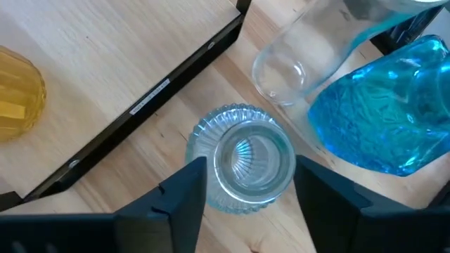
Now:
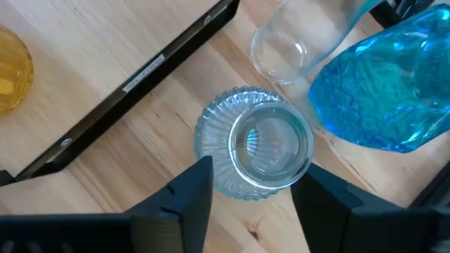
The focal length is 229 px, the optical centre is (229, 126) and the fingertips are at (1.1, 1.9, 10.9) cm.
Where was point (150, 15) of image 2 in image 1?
[157, 43]
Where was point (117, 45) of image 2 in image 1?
[126, 70]
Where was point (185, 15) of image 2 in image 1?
[190, 42]
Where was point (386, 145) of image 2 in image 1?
[384, 169]
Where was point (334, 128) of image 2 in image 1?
[334, 148]
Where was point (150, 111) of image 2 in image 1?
[154, 131]
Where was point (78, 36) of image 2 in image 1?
[89, 63]
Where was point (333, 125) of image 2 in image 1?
[333, 146]
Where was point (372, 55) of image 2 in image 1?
[368, 82]
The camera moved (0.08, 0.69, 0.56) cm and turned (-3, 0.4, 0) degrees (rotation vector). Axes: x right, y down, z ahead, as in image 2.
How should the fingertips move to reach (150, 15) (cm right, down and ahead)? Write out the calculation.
Match in image 1: (157, 43)
Lens distortion: small
Without the rotation = (157, 43) rotated by (3, -0.4, 0) degrees = (154, 29)
Parallax in y = 29 − 15 = 14 px
Pixels from centre = 29 − 126 = -97 px
Depth = (focal length × move down − pixels from centre × move ahead) ÷ parallax = (229 × 0.69 − (-97) × 0.56) ÷ 14 = (158.01 − (-54.32)) ÷ 14 = 212.33 ÷ 14 = 15.2 cm
Right of the camera = (x − centre x) × depth ÷ focal length = (150 − 229) × 15.2 ÷ 229 = -5.2 cm
Down from the camera = (y − centre y) × depth ÷ focal length = (15 − 126) × 15.2 ÷ 229 = -7.4 cm
From the fingertips = (right, down, depth) − fingertips = (-5.2, -7.4, 15.2) − (1.1, 1.9, 10.9) = (-6.3, -9.3, 4.3) cm
Between the fingers? no
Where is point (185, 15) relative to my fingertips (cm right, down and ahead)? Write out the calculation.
Match in image 1: (190, 42)
Lens distortion: small
Without the rotation = (190, 42) rotated by (3, -0.4, 0) degrees = (188, 28)
Parallax in y = 28 − 15 = 13 px
Pixels from centre = 28 − 126 = -98 px
Depth = (focal length × move down − pixels from centre × move ahead) ÷ parallax = (229 × 0.69 − (-98) × 0.56) ÷ 13 = (158.01 − (-54.88)) ÷ 13 = 212.89 ÷ 13 = 16.4 cm
Right of the camera = (x − centre x) × depth ÷ focal length = (185 − 229) × 16.4 ÷ 229 = -3.2 cm
Down from the camera = (y − centre y) × depth ÷ focal length = (15 − 126) × 16.4 ÷ 229 = -7.9 cm
From the fingertips = (right, down, depth) − fingertips = (-3.2, -7.9, 16.4) − (1.1, 1.9, 10.9) = (-4.3, -9.8, 5.5) cm
Between the fingers? no
